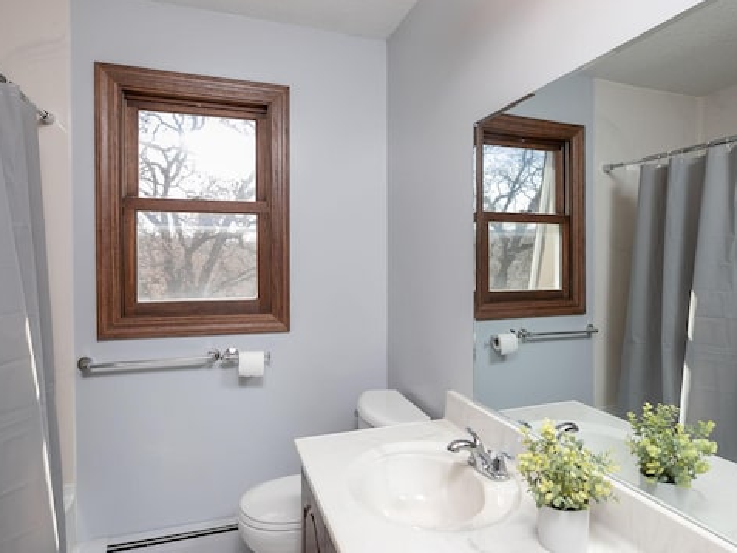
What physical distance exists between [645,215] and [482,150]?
610 mm

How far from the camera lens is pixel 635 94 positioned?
2.86ft

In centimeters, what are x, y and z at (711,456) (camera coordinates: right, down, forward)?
(58, 30, 72)

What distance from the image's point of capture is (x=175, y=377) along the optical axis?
1.92m

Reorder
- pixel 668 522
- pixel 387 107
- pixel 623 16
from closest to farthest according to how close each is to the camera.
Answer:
pixel 668 522 → pixel 623 16 → pixel 387 107

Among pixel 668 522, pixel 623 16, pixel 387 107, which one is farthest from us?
pixel 387 107

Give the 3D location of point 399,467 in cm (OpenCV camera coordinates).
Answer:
(9, 53, 122)

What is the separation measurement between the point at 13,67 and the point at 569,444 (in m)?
2.27

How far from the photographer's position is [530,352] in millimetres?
1173

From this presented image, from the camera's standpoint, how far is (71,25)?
70.2 inches

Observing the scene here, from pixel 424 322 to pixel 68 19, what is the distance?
1.84 m

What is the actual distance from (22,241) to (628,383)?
170 centimetres

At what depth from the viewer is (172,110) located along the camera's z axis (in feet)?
6.44

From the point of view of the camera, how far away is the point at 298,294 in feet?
6.71

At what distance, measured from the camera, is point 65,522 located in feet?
5.50

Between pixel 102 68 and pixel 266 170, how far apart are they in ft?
2.38

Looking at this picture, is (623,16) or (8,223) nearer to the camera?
(623,16)

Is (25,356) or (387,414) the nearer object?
(25,356)

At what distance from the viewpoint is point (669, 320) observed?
794 millimetres

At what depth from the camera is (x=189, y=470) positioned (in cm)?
194

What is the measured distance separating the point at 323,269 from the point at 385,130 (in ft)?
2.45

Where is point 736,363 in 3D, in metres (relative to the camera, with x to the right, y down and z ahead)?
(0.60, 0.14, 0.69)

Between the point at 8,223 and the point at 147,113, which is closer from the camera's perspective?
the point at 8,223
